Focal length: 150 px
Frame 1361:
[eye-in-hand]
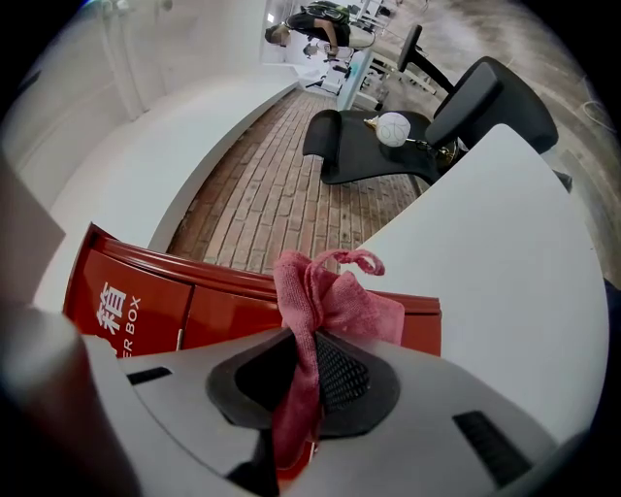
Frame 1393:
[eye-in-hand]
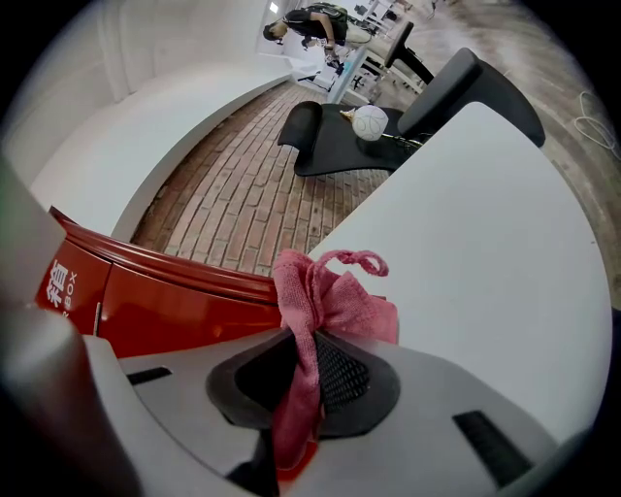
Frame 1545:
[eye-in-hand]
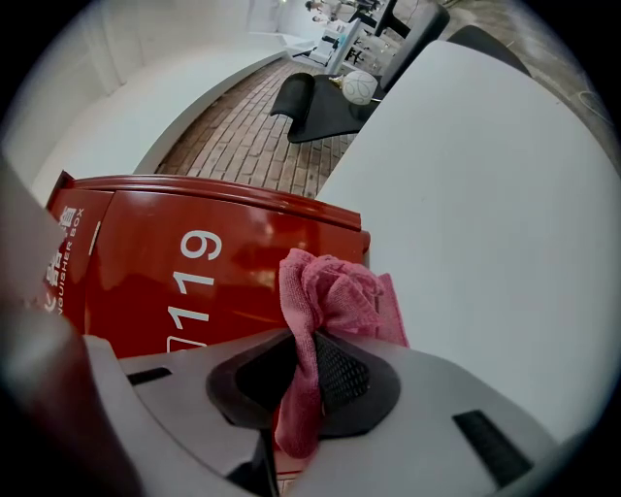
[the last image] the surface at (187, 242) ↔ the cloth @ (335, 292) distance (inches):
4.9
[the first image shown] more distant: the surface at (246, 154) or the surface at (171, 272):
surface at (246, 154)
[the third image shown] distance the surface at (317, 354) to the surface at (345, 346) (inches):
1.3
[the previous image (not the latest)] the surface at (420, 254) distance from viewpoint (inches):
5.9
